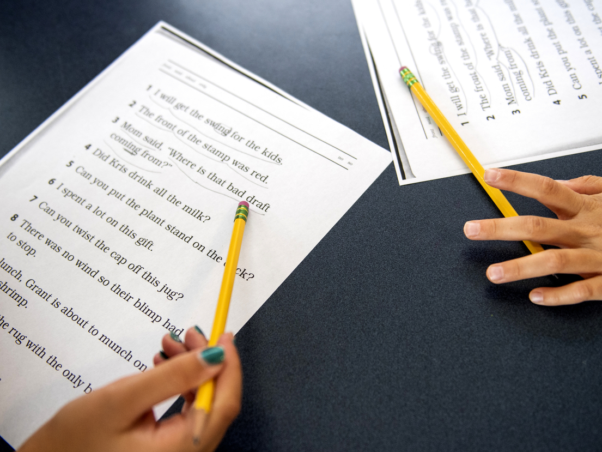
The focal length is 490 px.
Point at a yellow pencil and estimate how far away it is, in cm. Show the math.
Pixel: (220, 318)
Edges: (195, 441), (245, 202)
Size in the image = sqrt((245 - 195)^2 + (441 - 202)^2) = 244 px
Physical size: about 16.5 cm
Distance = focal length * physical size / size in the image = 490 * 16.5 / 244 = 33.1 cm
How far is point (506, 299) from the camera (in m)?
0.346
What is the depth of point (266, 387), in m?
0.330
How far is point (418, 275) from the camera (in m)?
0.358
